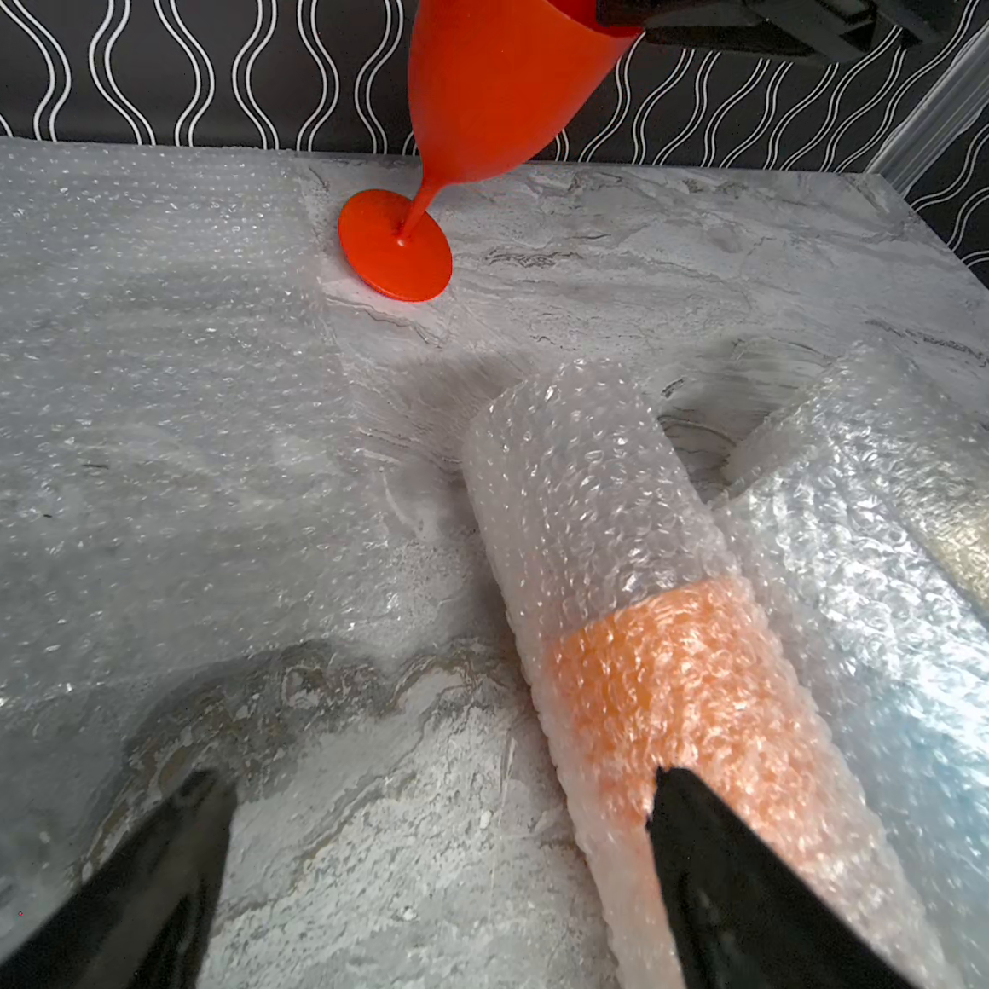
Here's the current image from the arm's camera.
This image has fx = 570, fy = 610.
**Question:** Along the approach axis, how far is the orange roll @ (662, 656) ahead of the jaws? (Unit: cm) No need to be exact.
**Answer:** Roughly 8 centimeters

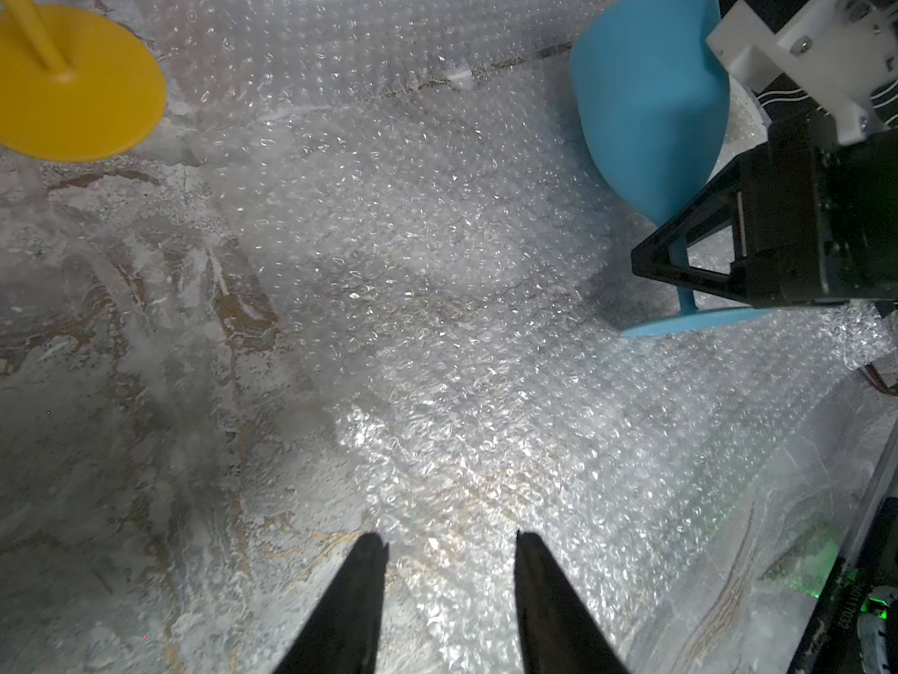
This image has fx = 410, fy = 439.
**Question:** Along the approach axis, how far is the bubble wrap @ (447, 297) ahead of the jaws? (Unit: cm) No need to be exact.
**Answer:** Roughly 15 centimeters

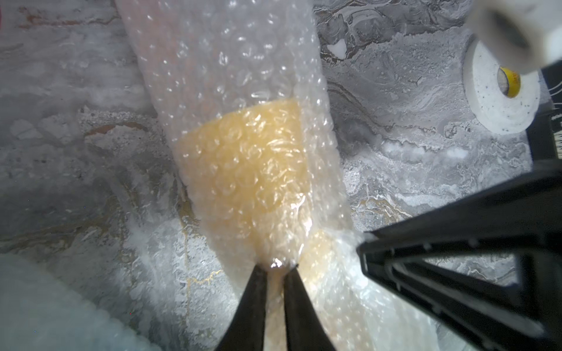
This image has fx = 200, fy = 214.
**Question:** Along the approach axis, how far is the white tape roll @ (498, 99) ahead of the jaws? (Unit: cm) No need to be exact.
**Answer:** Roughly 18 centimeters

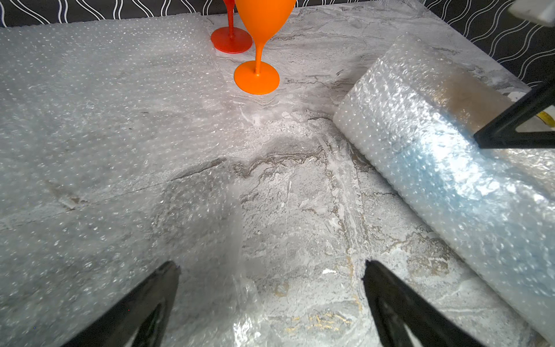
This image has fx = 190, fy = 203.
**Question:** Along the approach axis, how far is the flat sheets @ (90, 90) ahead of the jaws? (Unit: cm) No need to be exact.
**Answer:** Roughly 21 centimeters

